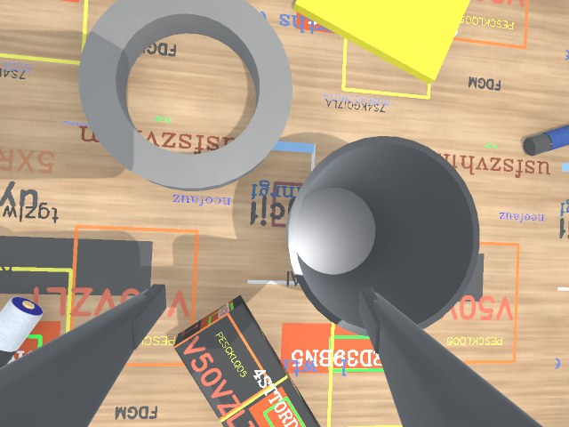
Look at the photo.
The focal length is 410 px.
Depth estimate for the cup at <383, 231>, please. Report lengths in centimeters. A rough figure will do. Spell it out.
twenty-five centimetres
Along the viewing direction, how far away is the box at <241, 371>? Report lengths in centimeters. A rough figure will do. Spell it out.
twenty-two centimetres
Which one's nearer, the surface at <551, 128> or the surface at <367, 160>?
the surface at <367, 160>
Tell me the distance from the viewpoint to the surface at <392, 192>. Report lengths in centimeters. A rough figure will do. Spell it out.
twenty-two centimetres
